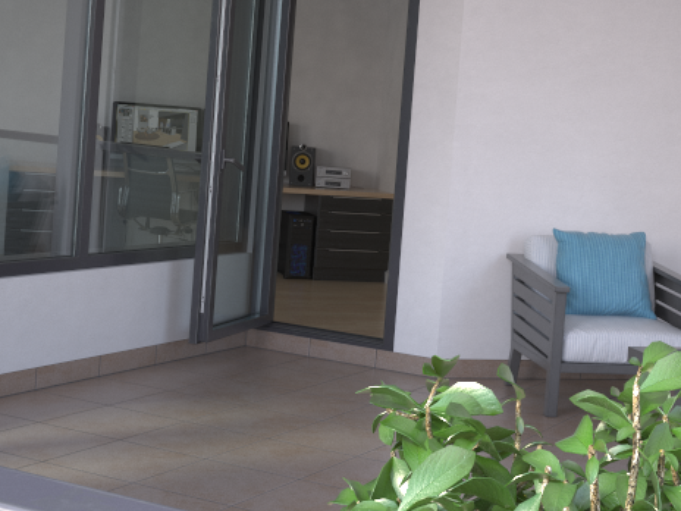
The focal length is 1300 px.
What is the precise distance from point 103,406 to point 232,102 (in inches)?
65.7

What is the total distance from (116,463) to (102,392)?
1125mm

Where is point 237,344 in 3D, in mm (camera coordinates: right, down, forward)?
(-543, 469, 7085)

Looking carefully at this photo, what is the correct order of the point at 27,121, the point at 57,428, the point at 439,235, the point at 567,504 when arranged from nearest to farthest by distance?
1. the point at 567,504
2. the point at 57,428
3. the point at 27,121
4. the point at 439,235

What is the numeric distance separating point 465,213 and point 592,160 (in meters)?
0.74

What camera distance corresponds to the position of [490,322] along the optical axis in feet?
21.7

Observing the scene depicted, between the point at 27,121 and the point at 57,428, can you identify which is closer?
the point at 57,428

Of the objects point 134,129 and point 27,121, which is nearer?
point 27,121

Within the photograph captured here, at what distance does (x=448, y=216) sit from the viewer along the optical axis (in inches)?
255

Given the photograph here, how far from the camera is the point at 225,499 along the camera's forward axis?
4.39 metres

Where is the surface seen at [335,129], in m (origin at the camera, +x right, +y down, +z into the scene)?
(-0.04, -1.08, 11.25)

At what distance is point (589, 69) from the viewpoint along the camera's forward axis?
6.57 m

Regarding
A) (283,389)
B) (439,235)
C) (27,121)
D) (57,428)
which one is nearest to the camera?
(57,428)

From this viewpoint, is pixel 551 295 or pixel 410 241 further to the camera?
pixel 410 241

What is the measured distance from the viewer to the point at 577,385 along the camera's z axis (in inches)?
260

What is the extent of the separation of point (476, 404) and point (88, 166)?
5129 mm

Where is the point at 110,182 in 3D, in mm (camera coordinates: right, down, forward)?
(-1053, -340, 6159)

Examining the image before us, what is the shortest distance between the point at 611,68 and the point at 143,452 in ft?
10.4

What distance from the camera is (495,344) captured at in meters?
6.63

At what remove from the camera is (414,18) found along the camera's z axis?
6.51 m

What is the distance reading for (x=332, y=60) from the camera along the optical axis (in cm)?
1117

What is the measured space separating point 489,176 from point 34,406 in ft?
7.96

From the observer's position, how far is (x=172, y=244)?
6.61 meters
